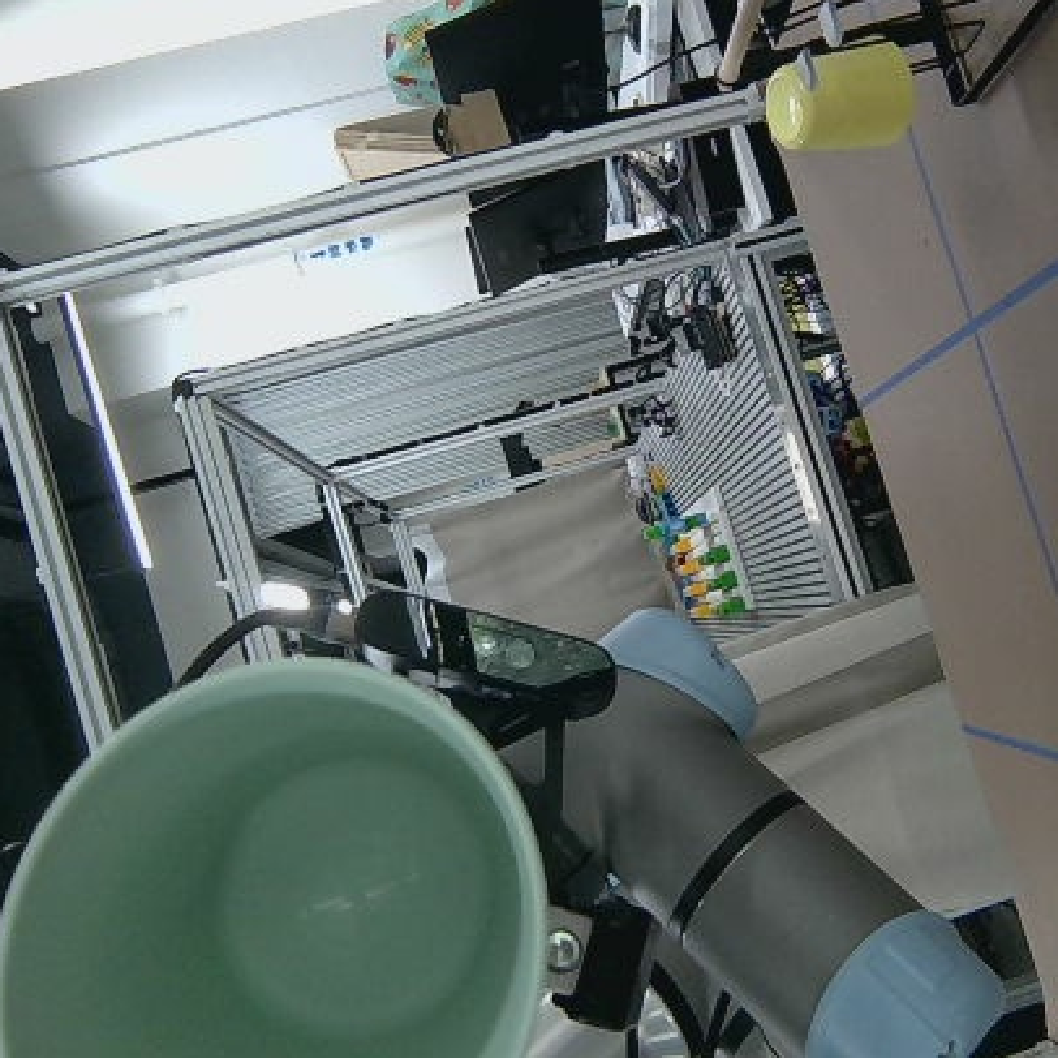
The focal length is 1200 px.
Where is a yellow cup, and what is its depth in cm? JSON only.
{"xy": [853, 102], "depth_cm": 82.4}
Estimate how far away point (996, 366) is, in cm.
102.1
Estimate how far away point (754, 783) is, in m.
0.498
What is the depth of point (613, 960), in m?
0.272
